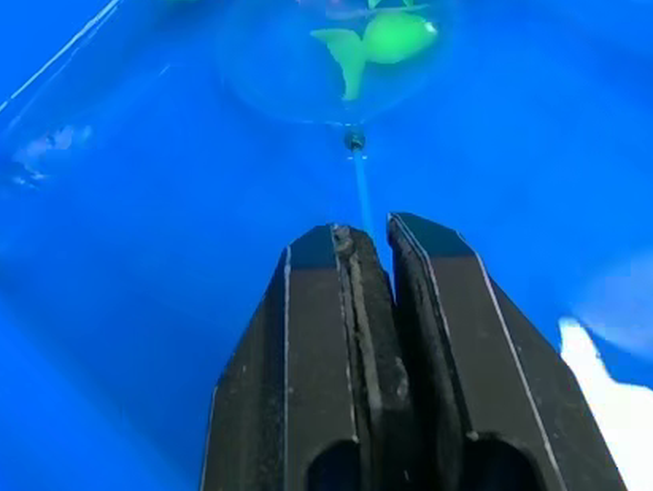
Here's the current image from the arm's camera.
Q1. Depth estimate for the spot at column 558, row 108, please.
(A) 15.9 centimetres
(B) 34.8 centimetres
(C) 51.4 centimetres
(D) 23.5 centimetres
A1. (A)

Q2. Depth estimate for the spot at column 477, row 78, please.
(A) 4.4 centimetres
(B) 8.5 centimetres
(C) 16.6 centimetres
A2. (C)

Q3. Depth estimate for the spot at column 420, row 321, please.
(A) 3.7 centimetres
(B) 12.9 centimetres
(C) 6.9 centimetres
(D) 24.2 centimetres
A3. (C)

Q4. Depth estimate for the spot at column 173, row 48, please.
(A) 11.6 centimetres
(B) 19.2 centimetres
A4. (B)

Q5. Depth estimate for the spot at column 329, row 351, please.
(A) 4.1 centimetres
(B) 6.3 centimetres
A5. (B)

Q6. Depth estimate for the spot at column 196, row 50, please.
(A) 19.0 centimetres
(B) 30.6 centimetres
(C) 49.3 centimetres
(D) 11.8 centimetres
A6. (A)

